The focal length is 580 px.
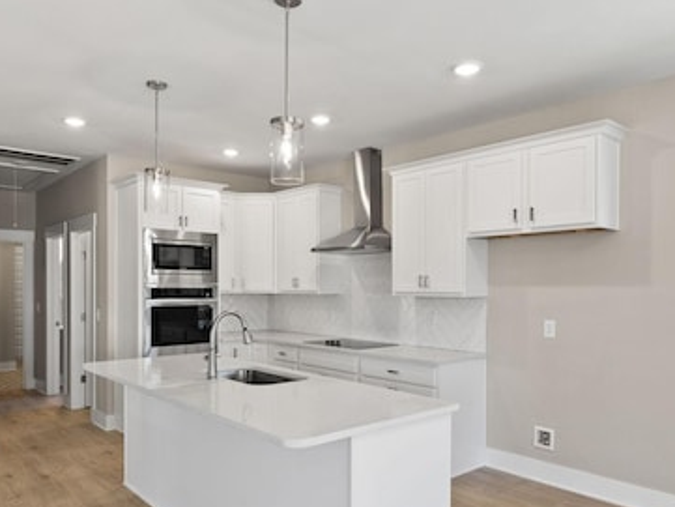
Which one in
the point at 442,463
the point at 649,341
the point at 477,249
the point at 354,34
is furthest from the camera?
the point at 477,249

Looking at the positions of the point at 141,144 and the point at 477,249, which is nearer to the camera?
the point at 477,249

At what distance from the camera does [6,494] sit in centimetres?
368

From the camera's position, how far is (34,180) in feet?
22.3

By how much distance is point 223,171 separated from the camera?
620cm

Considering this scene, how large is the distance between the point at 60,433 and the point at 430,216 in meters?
3.89

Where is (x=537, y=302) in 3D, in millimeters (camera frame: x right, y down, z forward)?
(1402, 347, 4035)

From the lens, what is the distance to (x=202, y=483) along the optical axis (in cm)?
304

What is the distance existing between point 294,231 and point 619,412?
3.31 metres

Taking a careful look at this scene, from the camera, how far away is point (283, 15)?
2.71m

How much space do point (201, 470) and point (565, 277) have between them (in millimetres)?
2626

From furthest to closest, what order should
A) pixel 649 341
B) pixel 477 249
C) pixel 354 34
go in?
pixel 477 249 > pixel 649 341 > pixel 354 34

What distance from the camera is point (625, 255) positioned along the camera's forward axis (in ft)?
11.8

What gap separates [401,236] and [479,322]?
0.91m

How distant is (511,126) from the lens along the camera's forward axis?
14.1 feet

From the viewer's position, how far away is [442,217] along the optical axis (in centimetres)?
432

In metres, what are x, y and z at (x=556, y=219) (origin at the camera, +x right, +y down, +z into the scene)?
(1.37, -0.20, 3.64)

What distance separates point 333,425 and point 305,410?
0.93 feet

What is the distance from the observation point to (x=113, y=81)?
353 cm

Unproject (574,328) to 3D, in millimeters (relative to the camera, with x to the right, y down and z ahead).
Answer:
(1578, 503, 3815)

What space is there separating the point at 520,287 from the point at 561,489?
140cm

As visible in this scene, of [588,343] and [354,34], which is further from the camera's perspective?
[588,343]

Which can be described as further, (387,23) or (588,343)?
(588,343)
